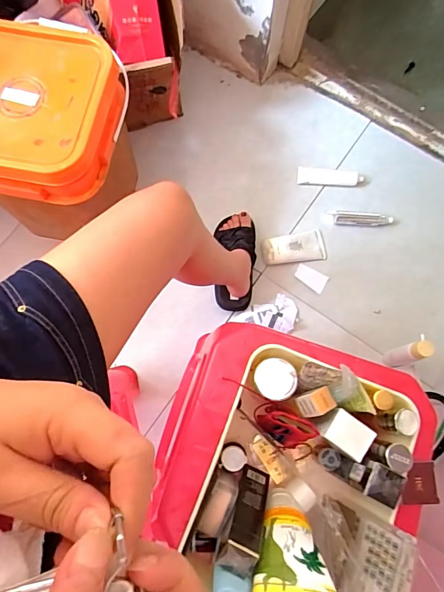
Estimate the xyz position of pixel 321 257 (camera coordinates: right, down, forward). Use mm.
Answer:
(259, -98, 1026)

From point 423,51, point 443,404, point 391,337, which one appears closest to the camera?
point 443,404

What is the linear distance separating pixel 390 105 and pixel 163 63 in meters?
0.721

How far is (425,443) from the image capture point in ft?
1.399

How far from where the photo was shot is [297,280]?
0.999 m

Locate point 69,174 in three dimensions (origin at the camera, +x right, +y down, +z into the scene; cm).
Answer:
(-26.1, -20.9, 66.7)

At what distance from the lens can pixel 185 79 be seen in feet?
3.817

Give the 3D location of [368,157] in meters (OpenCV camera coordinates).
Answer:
(0.408, -0.385, 1.114)

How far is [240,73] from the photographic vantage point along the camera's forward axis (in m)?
1.189

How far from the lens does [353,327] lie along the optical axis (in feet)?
3.202

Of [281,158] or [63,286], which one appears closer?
[63,286]

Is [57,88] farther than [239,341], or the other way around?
[57,88]

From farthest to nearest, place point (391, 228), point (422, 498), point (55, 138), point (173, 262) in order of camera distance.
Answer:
point (391, 228)
point (55, 138)
point (173, 262)
point (422, 498)

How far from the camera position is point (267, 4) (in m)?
0.965

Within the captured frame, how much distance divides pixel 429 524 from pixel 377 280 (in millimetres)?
561

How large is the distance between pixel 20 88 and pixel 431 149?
1084 millimetres

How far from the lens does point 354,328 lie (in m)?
0.976

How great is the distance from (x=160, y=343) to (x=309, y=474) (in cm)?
56.5

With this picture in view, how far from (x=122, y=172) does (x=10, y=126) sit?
330 millimetres

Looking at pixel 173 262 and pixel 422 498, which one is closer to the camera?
pixel 422 498

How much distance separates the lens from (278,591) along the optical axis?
313 mm

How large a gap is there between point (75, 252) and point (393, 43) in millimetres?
1543

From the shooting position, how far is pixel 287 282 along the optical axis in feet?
3.267
